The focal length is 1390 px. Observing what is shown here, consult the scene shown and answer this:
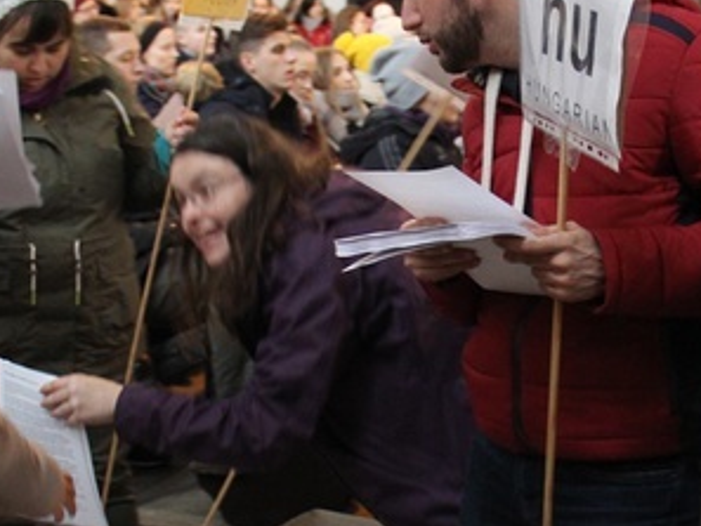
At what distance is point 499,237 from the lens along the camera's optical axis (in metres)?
2.07

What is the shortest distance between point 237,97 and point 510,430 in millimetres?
2927

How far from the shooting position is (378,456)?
294 cm

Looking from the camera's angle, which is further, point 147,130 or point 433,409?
point 147,130

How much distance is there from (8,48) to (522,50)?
1.76 metres

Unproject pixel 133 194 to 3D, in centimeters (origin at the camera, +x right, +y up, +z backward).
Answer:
(-59, 19, -383)

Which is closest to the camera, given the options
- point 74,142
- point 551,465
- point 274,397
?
point 551,465

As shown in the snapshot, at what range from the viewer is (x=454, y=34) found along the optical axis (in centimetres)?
231

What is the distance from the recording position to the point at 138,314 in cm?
405

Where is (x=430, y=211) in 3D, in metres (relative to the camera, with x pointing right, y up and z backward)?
(0.12, 0.08, -2.07)

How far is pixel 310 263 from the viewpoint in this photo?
9.15 feet

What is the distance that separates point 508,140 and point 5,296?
1.67 metres

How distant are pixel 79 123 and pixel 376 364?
1173mm

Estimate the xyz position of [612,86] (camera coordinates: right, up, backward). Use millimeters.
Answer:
(359, 242, -1875)

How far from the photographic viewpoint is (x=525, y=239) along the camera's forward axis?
2.00m

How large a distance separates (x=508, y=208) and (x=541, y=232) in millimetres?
74

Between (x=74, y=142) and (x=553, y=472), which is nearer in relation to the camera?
(x=553, y=472)

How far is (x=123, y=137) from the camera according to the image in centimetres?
373

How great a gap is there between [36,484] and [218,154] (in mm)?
1012

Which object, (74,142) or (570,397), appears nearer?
(570,397)

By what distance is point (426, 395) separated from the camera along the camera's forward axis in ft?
9.66

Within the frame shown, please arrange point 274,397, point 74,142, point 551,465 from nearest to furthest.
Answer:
point 551,465
point 274,397
point 74,142

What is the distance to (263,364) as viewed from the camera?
279 cm
